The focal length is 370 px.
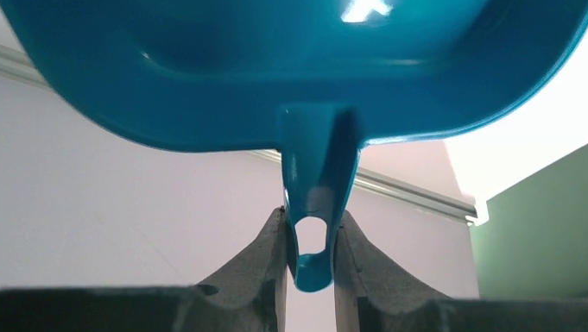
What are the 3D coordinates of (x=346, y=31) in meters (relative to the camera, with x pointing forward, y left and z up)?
(0.099, -0.014, 0.036)

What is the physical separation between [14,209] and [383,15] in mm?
521

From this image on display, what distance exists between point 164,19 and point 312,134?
1.81 inches

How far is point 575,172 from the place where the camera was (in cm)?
152.6

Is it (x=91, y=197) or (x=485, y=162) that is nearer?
(x=91, y=197)

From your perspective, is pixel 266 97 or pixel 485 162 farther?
pixel 485 162

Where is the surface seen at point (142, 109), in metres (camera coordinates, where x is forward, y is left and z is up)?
(0.088, 0.035, 0.013)

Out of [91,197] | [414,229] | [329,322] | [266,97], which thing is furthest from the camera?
[414,229]

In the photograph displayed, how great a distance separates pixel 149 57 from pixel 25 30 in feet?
0.097

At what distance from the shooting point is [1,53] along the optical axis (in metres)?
0.530

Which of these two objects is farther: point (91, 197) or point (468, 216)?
point (468, 216)

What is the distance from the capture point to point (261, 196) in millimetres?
597

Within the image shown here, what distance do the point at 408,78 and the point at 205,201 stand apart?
0.490m

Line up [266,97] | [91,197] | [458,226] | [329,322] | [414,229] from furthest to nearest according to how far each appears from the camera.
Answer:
[458,226] > [414,229] > [329,322] > [91,197] > [266,97]

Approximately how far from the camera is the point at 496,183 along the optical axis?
65.1cm

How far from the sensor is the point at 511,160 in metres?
0.600

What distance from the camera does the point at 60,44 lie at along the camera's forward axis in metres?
0.076

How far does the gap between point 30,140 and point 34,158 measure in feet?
0.090

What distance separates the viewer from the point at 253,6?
0.094 m

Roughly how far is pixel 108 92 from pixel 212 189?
49.7 cm

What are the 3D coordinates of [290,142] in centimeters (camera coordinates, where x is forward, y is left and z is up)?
(9.5, 0.1, 0.6)

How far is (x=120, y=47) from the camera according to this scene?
9.1 centimetres

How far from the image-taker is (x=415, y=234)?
2.238 ft
